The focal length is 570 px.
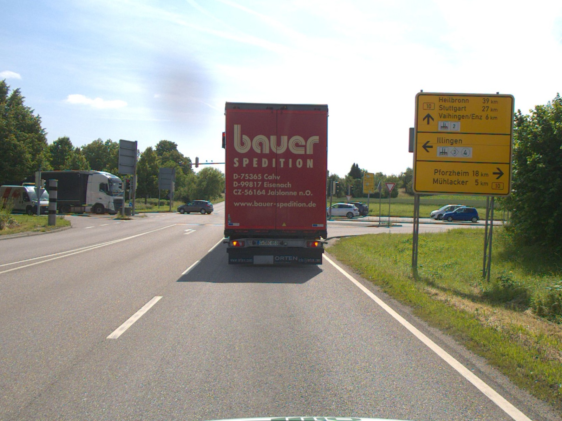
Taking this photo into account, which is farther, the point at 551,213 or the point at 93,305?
the point at 551,213

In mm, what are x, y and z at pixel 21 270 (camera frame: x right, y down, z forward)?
(-5749, 1273, 12619)

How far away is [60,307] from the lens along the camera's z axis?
27.4ft

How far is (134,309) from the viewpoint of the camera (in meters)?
8.34

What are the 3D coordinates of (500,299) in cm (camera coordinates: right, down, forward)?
(480, 185, 1236)

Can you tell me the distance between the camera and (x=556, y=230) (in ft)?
51.2

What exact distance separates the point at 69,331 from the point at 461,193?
10832 millimetres

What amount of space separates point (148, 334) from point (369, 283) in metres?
5.69

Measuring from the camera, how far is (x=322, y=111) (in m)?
13.9

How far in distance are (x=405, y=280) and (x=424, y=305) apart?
2.69 metres

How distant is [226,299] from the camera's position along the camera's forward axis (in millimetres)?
9216

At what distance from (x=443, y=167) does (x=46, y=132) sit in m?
38.8

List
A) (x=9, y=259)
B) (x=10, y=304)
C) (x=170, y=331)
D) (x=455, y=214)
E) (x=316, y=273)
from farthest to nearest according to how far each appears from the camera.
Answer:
(x=455, y=214) → (x=9, y=259) → (x=316, y=273) → (x=10, y=304) → (x=170, y=331)

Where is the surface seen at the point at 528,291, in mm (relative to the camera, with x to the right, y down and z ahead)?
(5388, 1668, 12306)

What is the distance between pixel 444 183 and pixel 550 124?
5.92m

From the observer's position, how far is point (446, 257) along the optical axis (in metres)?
18.6

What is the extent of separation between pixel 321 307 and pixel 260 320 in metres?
1.48

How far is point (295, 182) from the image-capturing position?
1404cm

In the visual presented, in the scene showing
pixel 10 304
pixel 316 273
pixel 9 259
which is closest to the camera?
pixel 10 304

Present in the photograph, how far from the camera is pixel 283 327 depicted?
714 cm

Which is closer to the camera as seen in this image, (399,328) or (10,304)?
(399,328)

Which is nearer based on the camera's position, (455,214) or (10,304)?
(10,304)

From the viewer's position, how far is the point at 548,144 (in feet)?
56.2
